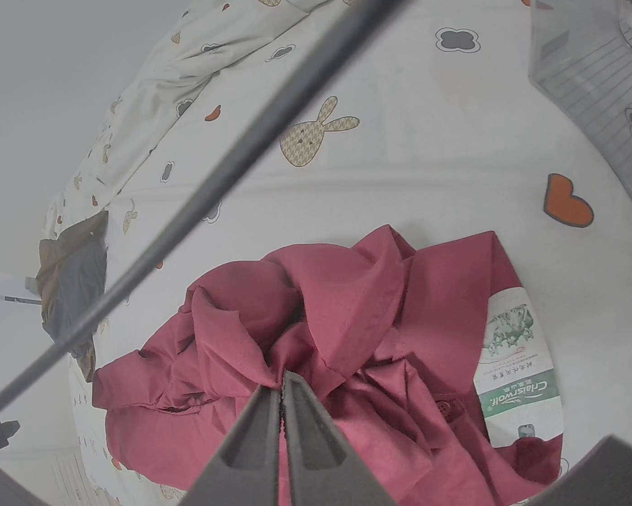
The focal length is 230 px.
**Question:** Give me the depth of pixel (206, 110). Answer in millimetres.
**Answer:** 341

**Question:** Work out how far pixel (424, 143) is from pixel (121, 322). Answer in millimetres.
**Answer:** 560

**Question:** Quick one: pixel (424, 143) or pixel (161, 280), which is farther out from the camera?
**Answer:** pixel (161, 280)

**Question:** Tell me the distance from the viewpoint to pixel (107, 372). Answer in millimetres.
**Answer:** 285

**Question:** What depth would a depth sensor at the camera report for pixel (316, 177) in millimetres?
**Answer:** 210

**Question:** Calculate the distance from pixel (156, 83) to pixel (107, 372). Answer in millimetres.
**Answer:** 562

